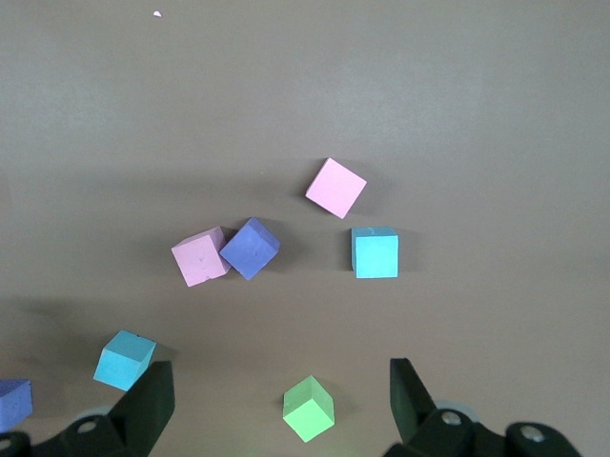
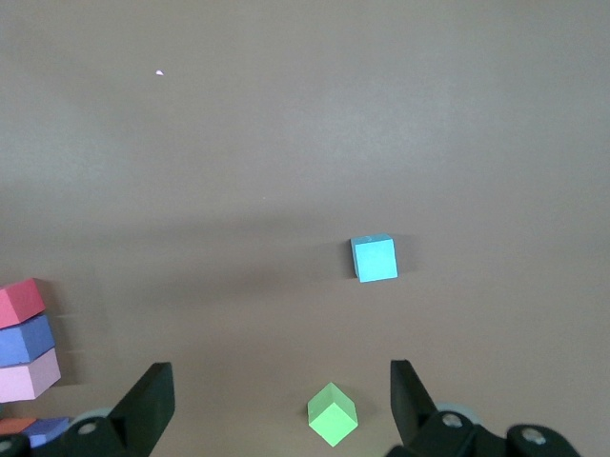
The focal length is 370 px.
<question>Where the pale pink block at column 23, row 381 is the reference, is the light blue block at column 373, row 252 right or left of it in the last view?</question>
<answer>right</answer>
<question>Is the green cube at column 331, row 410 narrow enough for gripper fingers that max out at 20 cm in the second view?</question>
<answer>Yes.</answer>
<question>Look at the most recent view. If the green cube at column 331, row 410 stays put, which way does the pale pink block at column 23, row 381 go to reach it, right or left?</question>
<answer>right</answer>
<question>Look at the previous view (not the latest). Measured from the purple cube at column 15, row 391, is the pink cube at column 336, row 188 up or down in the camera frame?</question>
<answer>up</answer>
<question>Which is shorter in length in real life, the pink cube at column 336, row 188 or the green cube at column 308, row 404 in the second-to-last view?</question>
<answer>pink cube</answer>
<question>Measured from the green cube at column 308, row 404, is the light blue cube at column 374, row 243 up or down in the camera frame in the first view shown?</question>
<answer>up</answer>
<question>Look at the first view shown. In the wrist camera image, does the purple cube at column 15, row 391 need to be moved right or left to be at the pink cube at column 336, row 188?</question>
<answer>right</answer>
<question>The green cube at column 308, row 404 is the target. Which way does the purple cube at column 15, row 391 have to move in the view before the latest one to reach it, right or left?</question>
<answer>right</answer>
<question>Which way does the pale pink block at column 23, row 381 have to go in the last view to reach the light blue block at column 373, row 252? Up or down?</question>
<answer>up</answer>
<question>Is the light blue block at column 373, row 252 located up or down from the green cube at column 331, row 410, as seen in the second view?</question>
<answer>up</answer>
